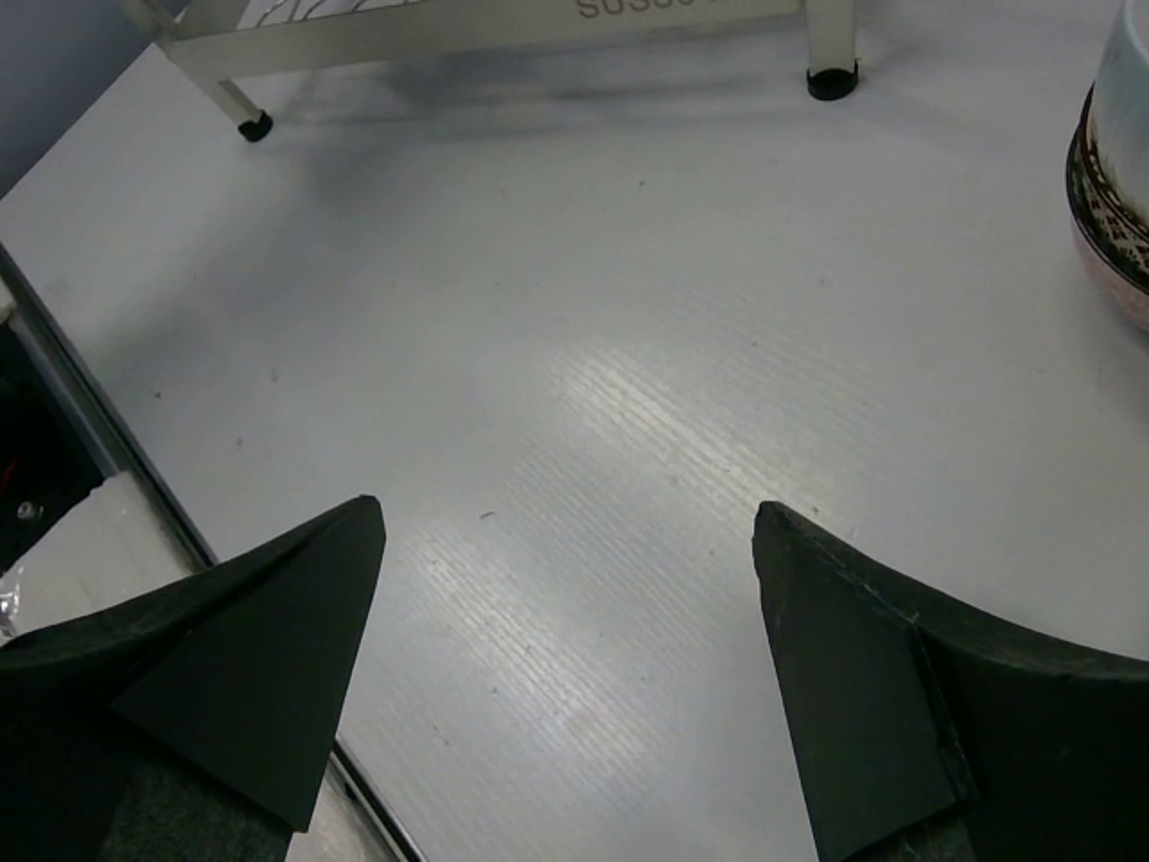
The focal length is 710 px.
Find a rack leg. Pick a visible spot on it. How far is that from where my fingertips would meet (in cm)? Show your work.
Where the fingertips would meet: at (563, 516), depth ~ 14.9 cm
Rack leg: at (832, 79), depth ~ 32.7 cm
Ahead = object depth - fingertip depth = 32.7 - 14.9 = 17.8 cm
Right of the fingertips ~ 11.9 cm
Down from the fingertips ~ -18.1 cm
Total distance = sqrt(ahead**2 + right**2 + down**2) = sqrt(17.8**2 + 11.9**2 + (-18.1)**2) = 28.0 cm
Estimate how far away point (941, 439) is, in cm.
25.9
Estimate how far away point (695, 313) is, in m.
0.314
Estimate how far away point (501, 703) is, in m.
0.277
